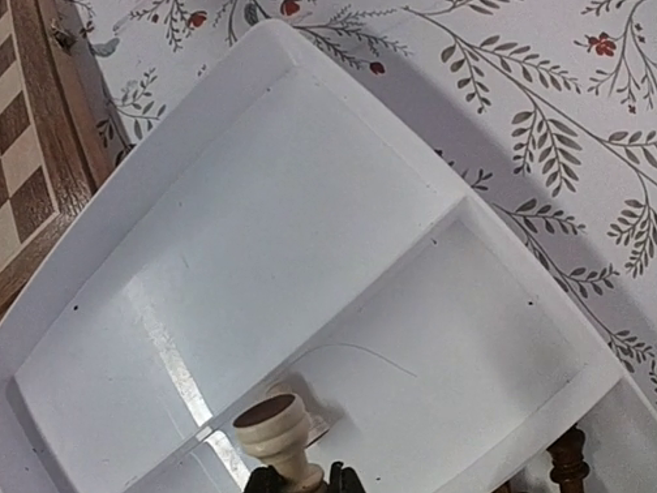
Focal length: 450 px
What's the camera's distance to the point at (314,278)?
around 7.0 inches
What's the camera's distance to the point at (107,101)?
around 8.6 inches
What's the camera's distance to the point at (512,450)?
around 5.2 inches
